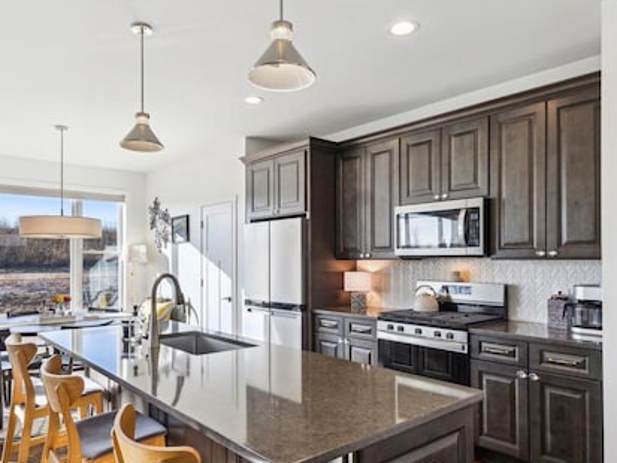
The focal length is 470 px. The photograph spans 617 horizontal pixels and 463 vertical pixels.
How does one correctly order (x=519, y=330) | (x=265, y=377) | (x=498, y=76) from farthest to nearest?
1. (x=498, y=76)
2. (x=519, y=330)
3. (x=265, y=377)

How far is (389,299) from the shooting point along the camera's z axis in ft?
14.4

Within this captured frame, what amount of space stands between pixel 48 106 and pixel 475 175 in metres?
3.59

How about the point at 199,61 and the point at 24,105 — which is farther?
the point at 24,105

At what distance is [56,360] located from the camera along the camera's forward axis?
6.49 ft

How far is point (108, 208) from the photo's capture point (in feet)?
22.7

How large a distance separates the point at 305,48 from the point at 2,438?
357 cm

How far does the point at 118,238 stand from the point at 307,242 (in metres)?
3.99

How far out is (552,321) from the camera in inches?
128

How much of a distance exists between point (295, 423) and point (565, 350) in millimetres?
2094

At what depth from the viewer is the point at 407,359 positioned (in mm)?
3436

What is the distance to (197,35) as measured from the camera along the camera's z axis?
112 inches

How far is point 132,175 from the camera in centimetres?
710

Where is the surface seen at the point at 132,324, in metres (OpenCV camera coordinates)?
(-1.01, 0.54, 2.61)

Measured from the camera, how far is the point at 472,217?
11.4 feet

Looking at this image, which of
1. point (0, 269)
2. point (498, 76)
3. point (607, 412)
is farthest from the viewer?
point (0, 269)

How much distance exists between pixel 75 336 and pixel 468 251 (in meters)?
2.68

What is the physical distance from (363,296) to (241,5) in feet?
8.78

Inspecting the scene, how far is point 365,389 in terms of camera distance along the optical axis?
1637 millimetres

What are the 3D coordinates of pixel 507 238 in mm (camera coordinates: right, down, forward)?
(1355, 56, 3336)

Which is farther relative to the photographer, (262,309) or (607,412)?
(262,309)

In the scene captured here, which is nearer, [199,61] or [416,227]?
[199,61]

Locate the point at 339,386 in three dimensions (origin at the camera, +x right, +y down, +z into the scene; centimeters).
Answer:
(11, 56, 167)
